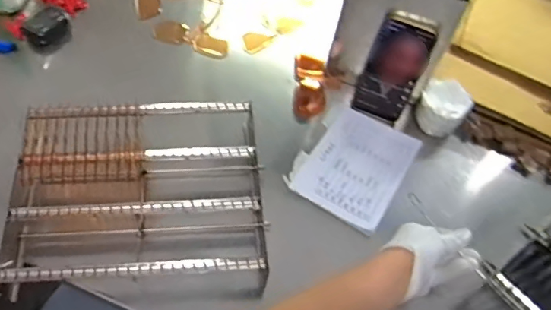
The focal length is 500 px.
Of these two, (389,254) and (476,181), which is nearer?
(389,254)

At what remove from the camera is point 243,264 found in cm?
58.0

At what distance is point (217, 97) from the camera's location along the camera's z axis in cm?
80.2

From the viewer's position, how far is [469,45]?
0.812 meters

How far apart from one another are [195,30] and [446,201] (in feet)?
1.595

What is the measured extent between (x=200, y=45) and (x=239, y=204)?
1.119ft

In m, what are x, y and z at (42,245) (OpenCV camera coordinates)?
(-0.298, 0.117, 0.625)

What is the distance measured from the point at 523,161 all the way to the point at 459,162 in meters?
0.093

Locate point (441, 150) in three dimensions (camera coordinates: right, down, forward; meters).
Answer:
(0.245, -0.006, 0.778)

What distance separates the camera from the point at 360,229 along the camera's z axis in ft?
2.218

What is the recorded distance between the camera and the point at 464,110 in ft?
2.476

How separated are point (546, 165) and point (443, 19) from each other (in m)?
0.287

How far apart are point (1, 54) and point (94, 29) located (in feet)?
0.513

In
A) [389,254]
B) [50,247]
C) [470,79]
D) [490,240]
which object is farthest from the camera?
[470,79]

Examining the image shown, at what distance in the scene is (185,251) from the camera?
2.304 ft

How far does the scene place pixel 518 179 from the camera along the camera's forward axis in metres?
0.759

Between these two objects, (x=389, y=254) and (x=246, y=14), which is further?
(x=246, y=14)

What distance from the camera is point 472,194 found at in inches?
29.62

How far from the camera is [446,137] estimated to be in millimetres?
776

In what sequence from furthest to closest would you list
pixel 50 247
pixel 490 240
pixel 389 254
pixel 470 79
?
pixel 470 79
pixel 490 240
pixel 50 247
pixel 389 254

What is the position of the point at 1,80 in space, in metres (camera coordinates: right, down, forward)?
(-0.445, -0.122, 0.786)

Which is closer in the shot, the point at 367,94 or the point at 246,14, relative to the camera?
the point at 367,94

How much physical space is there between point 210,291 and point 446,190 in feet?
1.218
